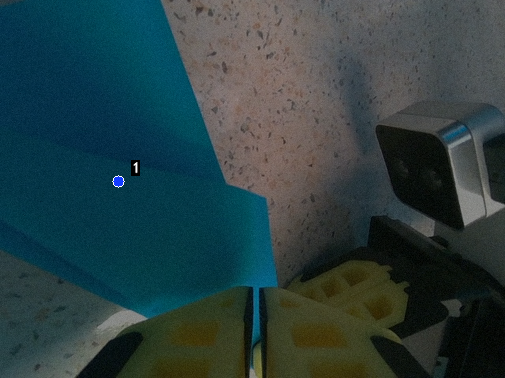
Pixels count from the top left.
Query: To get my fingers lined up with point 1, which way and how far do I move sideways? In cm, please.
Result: left 3.9 cm
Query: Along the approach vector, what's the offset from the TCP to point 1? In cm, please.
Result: 1.0 cm
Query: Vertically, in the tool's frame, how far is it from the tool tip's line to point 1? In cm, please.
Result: up 3.5 cm
